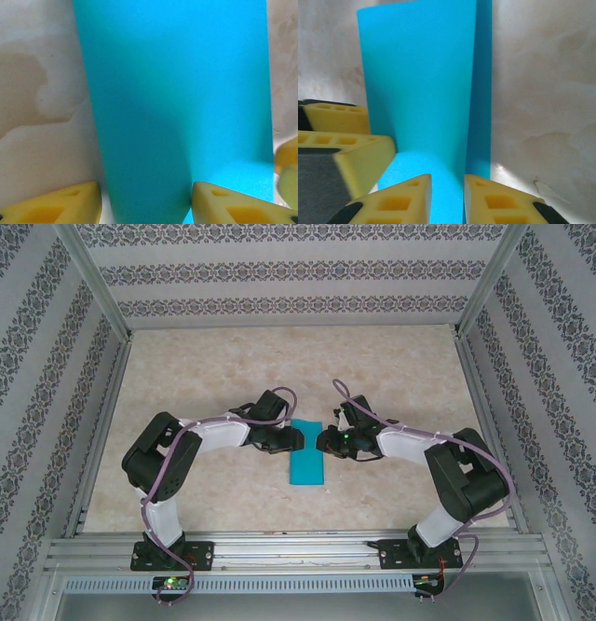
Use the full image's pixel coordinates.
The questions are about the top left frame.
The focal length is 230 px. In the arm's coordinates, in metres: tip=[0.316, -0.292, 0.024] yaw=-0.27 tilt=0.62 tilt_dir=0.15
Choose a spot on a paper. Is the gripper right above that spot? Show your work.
Paper: pixel (182, 83)
Where the gripper would land: (139, 186)
Gap right in the picture ≈ 0.023 m
Gap up in the picture ≈ 0.043 m
Picture right, in the arm's axes = (cos(yaw), sin(yaw)) = (cos(-0.27), sin(-0.27)) = (0.964, -0.267)
Picture up, in the arm's axes = (-sin(yaw), cos(yaw)) = (0.267, 0.964)
Move = gap right × picture right + gap up × picture up = 0.023 × (0.964, -0.267) + 0.043 × (0.267, 0.964) = (0.034, 0.035) m
Target = tip + move = (0.316, -0.292) + (0.034, 0.035) = (0.350, -0.257) m
Length of the move = √(0.034² + 0.035²) = 0.049 m
Lined up (within 0.02 m)? 0.049 ≥ 0.02, so no
